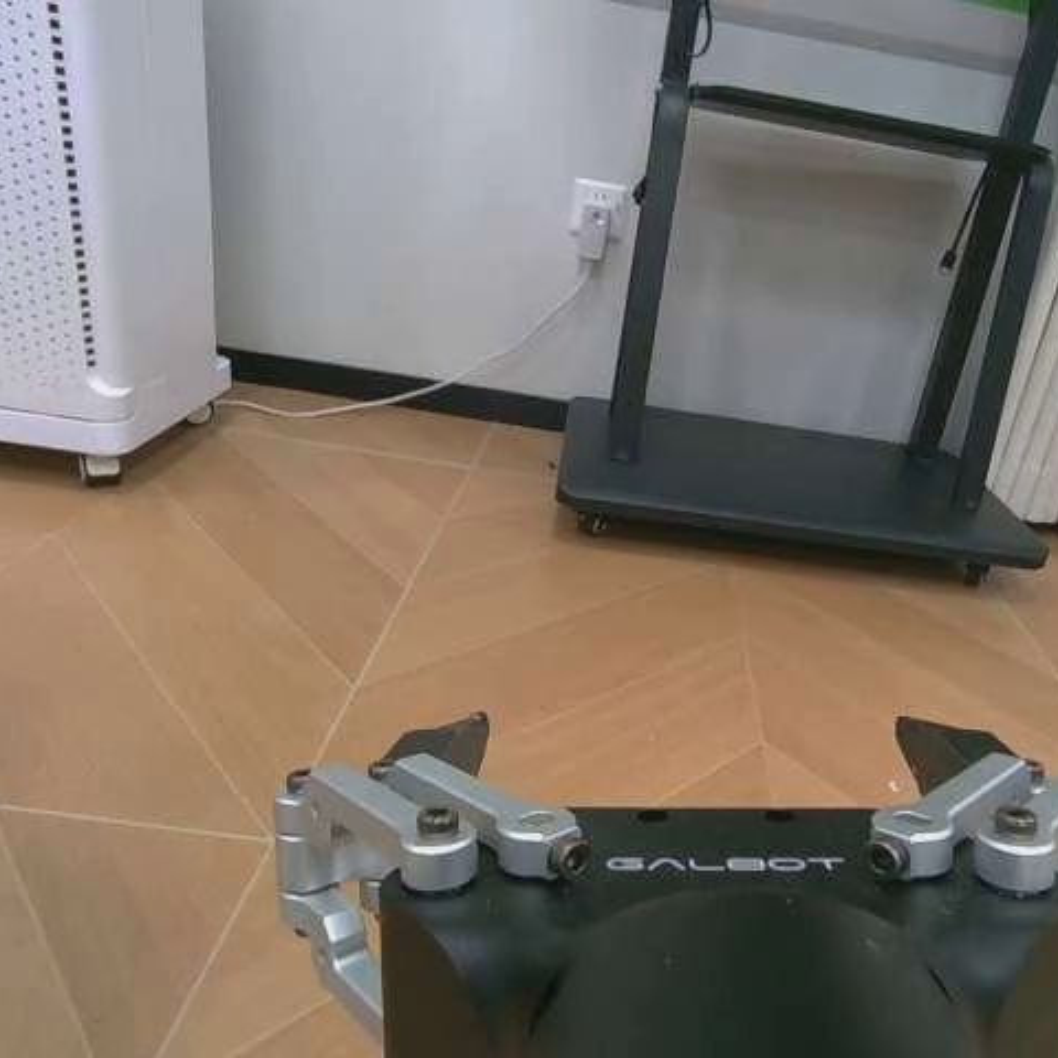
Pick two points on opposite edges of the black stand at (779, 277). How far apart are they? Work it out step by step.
Actual size ≈ 56.2 cm
Opposite edges: (633, 270), (1029, 290)
Apparent size = √((1029 − 633)² + (290 − 270)²) = 397 px
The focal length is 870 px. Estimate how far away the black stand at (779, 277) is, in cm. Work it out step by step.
Distance from the camera = focal length × actual size ÷ apparent size = 870 × 56.2 ÷ 397 = 123.2 cm
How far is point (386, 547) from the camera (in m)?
1.088
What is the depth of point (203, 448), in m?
1.256
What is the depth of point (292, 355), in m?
1.527
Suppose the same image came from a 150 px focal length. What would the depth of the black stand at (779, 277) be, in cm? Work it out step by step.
Distance from the camera = focal length × actual size ÷ apparent size = 150 × 56.2 ÷ 397 = 21.2 cm
